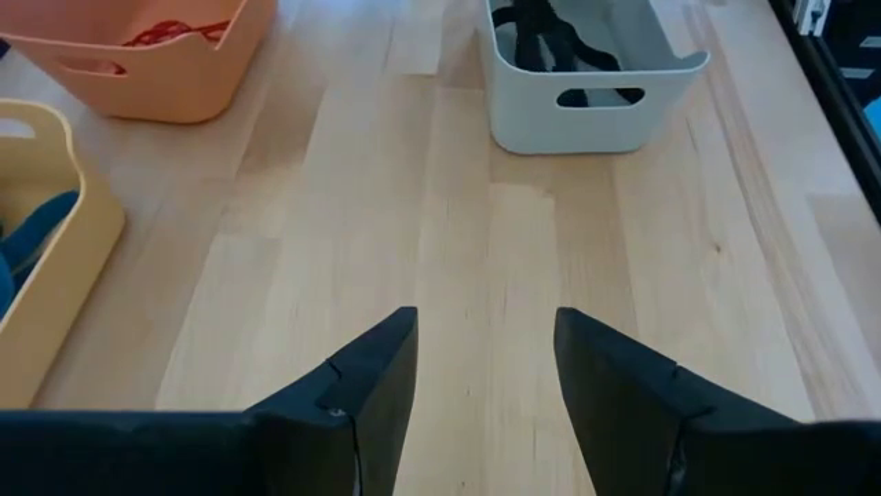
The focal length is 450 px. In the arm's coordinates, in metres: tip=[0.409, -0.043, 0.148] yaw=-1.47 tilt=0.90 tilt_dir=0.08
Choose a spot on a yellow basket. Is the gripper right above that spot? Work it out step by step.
Yellow basket: pixel (44, 171)
Where the gripper would land: (460, 436)
Gap right in the picture ≈ -0.272 m
Gap up in the picture ≈ 0.158 m
Picture right, in the arm's axes = (cos(yaw), sin(yaw)) = (cos(-1.47), sin(-1.47)) = (0.101, -0.995)
Picture up, in the arm's axes = (-sin(yaw), cos(yaw)) = (0.995, 0.101)
Move = gap right × picture right + gap up × picture up = -0.272 × (0.101, -0.995) + 0.158 × (0.995, 0.101) = (0.130, 0.287) m
New position = tip + move = (0.409, -0.043) + (0.130, 0.287) = (0.539, 0.244) m
Length of the move = √(0.130² + 0.287²) = 0.315 m
Lined up (within 0.02 m)? 0.315 ≥ 0.02, so no
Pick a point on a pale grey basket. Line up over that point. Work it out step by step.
Pale grey basket: pixel (537, 126)
Where the gripper would land: (460, 436)
Gap right in the picture ≈ 0.057 m
Gap up in the picture ≈ 0.199 m
Picture right, in the arm's axes = (cos(yaw), sin(yaw)) = (cos(-1.47), sin(-1.47)) = (0.101, -0.995)
Picture up, in the arm's axes = (-sin(yaw), cos(yaw)) = (0.995, 0.101)
Move = gap right × picture right + gap up × picture up = 0.057 × (0.101, -0.995) + 0.199 × (0.995, 0.101) = (0.204, -0.037) m
New position = tip + move = (0.409, -0.043) + (0.204, -0.037) = (0.613, -0.080) m
Length of the move = √(0.204² + (-0.037)²) = 0.207 m
Already lined up (within 0.02 m)? 0.207 ≥ 0.02, so no
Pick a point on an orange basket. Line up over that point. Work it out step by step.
Orange basket: pixel (167, 81)
Where the gripper would land: (460, 436)
Gap right in the picture ≈ -0.202 m
Gap up in the picture ≈ 0.221 m
Picture right, in the arm's axes = (cos(yaw), sin(yaw)) = (cos(-1.47), sin(-1.47)) = (0.101, -0.995)
Picture up, in the arm's axes = (-sin(yaw), cos(yaw)) = (0.995, 0.101)
Move = gap right × picture right + gap up × picture up = -0.202 × (0.101, -0.995) + 0.221 × (0.995, 0.101) = (0.199, 0.223) m
New position = tip + move = (0.409, -0.043) + (0.199, 0.223) = (0.608, 0.180) m
Length of the move = √(0.199² + 0.223²) = 0.299 m
Already lined up (within 0.02 m)? 0.299 ≥ 0.02, so no
